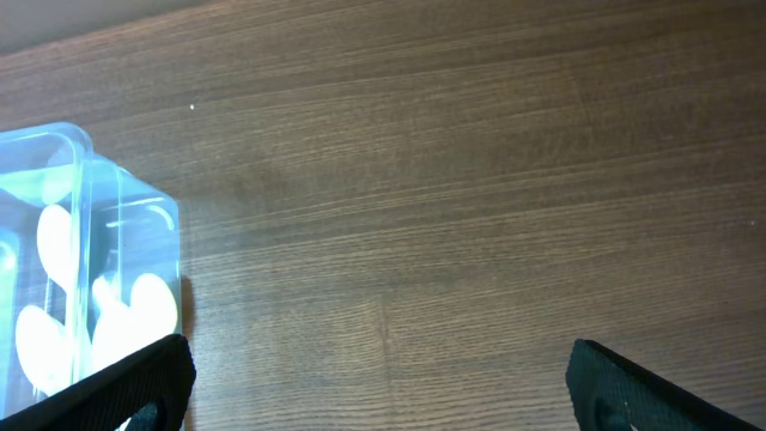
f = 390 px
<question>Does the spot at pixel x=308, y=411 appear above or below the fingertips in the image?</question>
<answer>Below.</answer>
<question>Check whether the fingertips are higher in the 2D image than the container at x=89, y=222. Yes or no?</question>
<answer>No.</answer>
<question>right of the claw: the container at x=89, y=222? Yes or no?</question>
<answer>No.</answer>
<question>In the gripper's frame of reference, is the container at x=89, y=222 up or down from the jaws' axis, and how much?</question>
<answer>Down 0.056 m.</answer>
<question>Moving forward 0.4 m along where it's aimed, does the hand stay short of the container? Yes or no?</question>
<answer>No.</answer>
